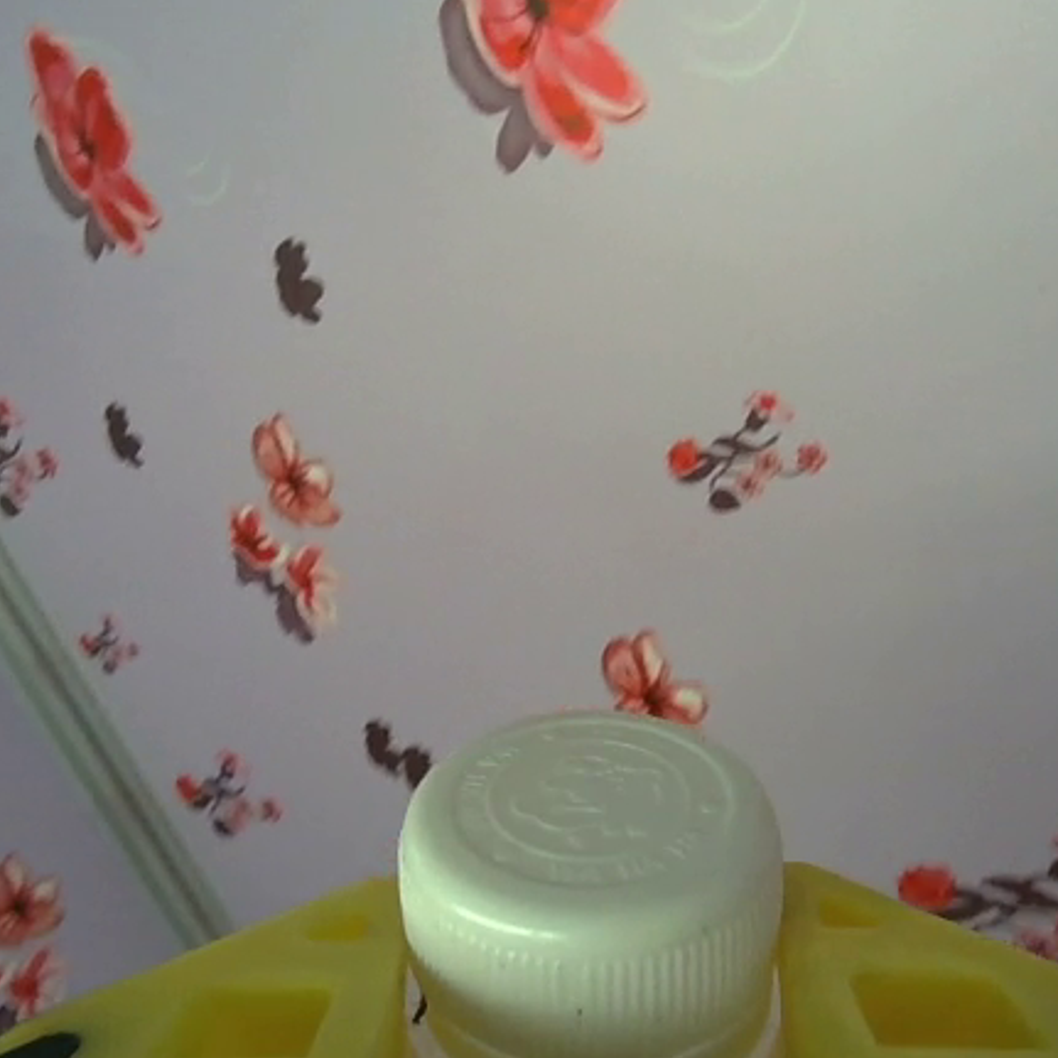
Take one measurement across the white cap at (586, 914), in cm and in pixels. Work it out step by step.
Physical size ≈ 3.2 cm
Endpoints: (403, 914), (779, 914)
Size in the image = 779 − 403 = 376 px
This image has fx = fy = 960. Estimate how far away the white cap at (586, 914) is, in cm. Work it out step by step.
Depth = focal length × physical size ÷ size in the image = 960 × 3.2 ÷ 376 = 8.2 cm
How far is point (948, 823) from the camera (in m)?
0.430
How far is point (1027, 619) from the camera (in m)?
0.375
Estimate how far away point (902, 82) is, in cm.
32.3
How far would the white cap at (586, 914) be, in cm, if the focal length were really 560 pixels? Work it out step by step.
Depth = focal length × physical size ÷ size in the image = 560 × 3.2 ÷ 376 = 4.8 cm
